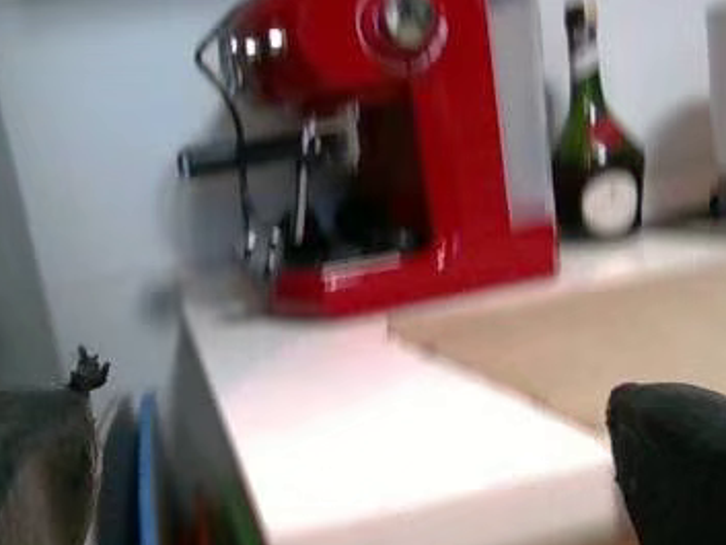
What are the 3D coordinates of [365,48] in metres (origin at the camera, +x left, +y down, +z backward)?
(0.000, -0.170, -0.648)

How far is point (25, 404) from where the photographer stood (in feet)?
0.277

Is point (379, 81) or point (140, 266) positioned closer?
point (379, 81)

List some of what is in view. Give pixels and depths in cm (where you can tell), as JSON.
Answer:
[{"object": "red coffee machine", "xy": [385, 120]}, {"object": "dark bottle", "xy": [595, 132], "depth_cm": 83.8}]

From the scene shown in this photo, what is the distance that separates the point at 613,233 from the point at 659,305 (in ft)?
0.935

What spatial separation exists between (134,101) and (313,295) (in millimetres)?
307

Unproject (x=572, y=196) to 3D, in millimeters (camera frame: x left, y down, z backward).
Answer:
(-205, -73, -846)

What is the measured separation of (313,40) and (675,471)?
58.6cm

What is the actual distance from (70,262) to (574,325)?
51.0cm

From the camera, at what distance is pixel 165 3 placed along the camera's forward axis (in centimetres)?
82.5

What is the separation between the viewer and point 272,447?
0.393 meters

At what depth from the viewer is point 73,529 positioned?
0.089 metres

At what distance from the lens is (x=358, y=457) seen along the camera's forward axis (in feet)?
1.206

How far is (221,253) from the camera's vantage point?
0.859 m

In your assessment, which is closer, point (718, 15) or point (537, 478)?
point (537, 478)

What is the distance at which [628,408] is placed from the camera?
0.332ft

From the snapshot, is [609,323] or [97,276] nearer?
[609,323]

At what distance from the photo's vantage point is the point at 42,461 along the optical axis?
0.253ft
